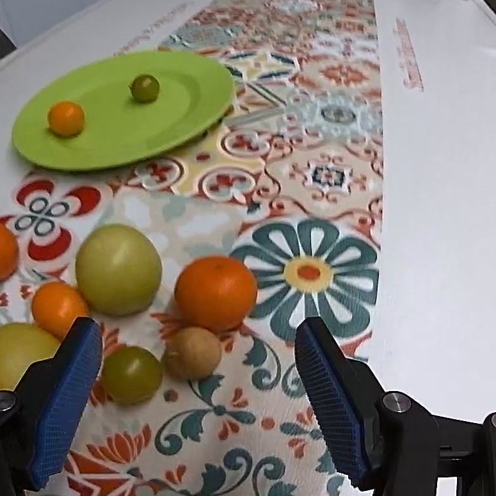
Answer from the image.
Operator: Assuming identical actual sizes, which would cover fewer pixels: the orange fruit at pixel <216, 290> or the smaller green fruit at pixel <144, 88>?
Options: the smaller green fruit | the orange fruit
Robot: the smaller green fruit
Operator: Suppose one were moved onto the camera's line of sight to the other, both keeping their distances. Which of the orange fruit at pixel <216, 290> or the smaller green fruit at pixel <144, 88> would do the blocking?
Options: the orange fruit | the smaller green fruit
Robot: the orange fruit
